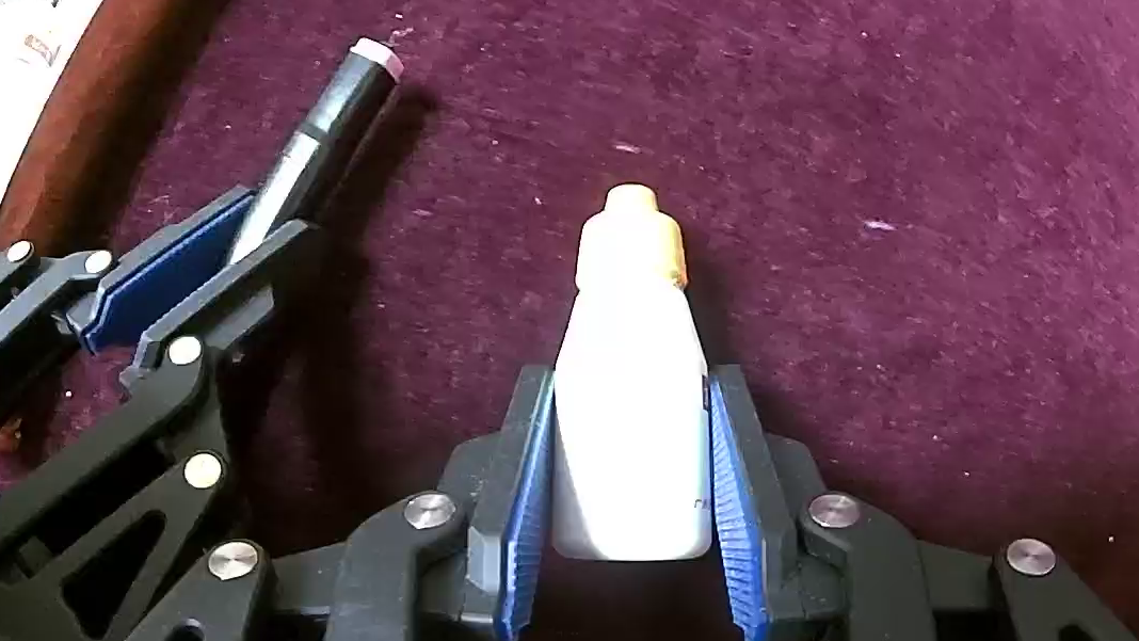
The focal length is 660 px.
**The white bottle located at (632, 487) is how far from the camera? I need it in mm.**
~99 mm.

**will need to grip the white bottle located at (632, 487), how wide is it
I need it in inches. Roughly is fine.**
~1 in.

